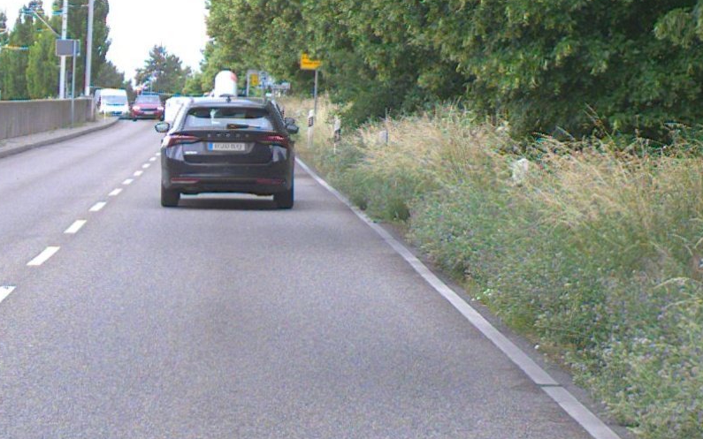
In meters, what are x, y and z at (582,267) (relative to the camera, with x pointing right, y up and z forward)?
(1.47, -0.30, 19.34)

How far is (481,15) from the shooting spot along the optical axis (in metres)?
30.7

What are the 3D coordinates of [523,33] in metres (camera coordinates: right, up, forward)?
(1.70, 1.83, 29.98)

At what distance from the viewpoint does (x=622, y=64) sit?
2926cm

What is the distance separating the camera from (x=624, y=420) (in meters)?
14.3

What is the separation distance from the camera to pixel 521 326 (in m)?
20.4

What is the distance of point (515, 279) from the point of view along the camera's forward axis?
22.0 metres

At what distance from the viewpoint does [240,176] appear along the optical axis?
1519 inches

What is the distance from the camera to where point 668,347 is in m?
14.0

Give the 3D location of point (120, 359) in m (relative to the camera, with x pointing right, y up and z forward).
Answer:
(-1.32, -0.79, 17.28)

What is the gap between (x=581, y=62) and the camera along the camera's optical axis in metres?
29.4

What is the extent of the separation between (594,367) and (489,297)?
6758mm

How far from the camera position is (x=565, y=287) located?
19.0 meters
